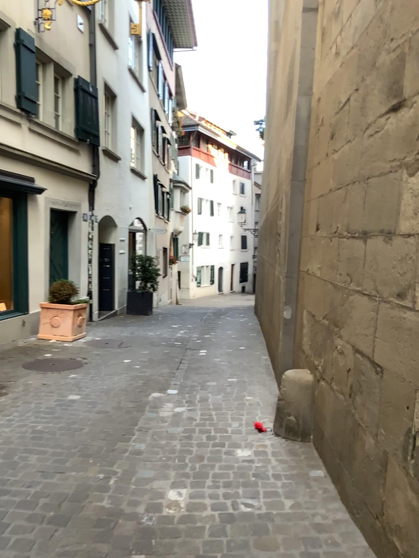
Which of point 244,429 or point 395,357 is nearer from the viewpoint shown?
point 395,357

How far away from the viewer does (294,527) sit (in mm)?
2229

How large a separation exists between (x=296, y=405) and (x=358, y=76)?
2.24 meters

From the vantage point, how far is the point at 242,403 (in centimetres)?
411

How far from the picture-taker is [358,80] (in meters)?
2.66

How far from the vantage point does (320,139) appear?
12.0 feet

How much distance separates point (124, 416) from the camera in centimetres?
370

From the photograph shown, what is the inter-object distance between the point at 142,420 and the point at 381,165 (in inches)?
101

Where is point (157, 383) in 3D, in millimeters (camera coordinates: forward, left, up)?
(4676, 521, -1121)

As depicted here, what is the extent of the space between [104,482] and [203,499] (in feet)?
1.92

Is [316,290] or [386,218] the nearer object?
[386,218]

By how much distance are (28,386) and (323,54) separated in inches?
154

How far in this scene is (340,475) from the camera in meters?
2.48

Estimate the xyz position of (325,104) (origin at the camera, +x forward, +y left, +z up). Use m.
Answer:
(3.56, -0.90, 1.30)

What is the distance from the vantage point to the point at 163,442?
322cm

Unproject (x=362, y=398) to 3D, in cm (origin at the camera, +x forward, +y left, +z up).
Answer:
(228, -76, -62)

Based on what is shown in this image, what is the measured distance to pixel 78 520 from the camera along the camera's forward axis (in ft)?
7.38

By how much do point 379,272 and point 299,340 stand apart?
80.6 inches

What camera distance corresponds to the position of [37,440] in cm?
317

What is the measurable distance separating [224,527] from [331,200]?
2.08 meters

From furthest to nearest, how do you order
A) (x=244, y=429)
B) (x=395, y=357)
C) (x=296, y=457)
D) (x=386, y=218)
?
(x=244, y=429) → (x=296, y=457) → (x=386, y=218) → (x=395, y=357)

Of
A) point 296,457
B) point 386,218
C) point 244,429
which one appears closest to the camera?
point 386,218

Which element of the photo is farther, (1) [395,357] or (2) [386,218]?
(2) [386,218]
